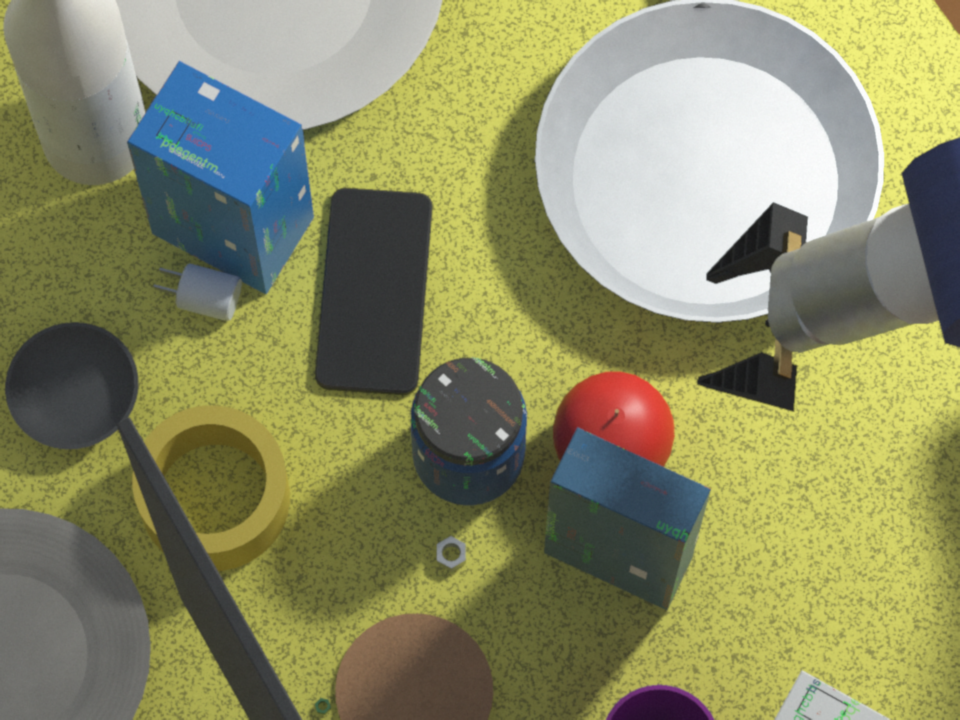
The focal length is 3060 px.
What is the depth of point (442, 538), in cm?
206.8
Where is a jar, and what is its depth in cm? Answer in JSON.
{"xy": [468, 431], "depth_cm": 198.3}
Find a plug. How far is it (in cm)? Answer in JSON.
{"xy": [205, 291], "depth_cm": 209.3}
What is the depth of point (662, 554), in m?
1.93
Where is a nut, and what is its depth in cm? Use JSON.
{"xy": [455, 544], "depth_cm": 205.8}
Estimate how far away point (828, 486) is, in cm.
208.0
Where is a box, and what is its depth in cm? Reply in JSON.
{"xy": [222, 176], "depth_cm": 196.8}
